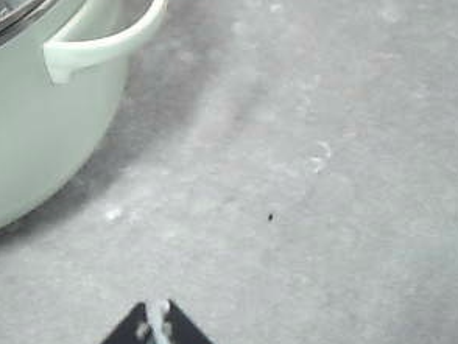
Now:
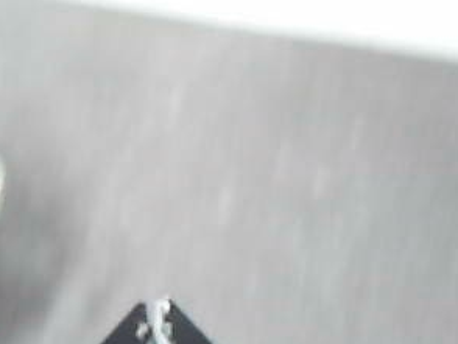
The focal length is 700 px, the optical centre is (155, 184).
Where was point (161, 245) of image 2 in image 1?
[314, 55]
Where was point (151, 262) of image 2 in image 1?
[303, 74]
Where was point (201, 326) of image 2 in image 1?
[356, 150]
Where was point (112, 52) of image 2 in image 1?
out of view
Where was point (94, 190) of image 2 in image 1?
out of view
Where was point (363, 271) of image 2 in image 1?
out of view
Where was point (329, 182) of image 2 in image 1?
out of view
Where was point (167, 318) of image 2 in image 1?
on the gripper
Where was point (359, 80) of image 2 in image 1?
out of view
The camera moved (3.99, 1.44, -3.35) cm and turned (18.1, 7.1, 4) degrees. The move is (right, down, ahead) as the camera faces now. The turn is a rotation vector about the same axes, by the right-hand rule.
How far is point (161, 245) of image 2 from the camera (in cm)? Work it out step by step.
In image 1: (314, 55)
Lens distortion: small
Corrected for the turn = (314, 55) rotated by (-18.1, -7.1, -4) degrees = (222, 271)
Shift in x = 222 - 161 = 61 px
Pixels from centre = 222 - 155 = 67 px
Depth = (focal length × move right - pixels from centre × move ahead) / shift = (700 × 3.99 - 67 × (-3.35)) / 61 = (2793 - (-224.45)) / 61 = 3017.45 / 61 = 49.5 cm
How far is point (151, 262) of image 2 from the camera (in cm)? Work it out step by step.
In image 1: (303, 74)
Lens distortion: small
Corrected for the turn = (303, 74) rotated by (-18.1, -7.1, -4) degrees = (213, 290)
Shift in x = 213 - 151 = 62 px
Pixels from centre = 213 - 155 = 58 px
Depth = (focal length × move right - pixels from centre × move ahead) / shift = (700 × 3.99 - 58 × (-3.35)) / 62 = (2793 - (-194.3)) / 62 = 2987.3 / 62 = 48.2 cm
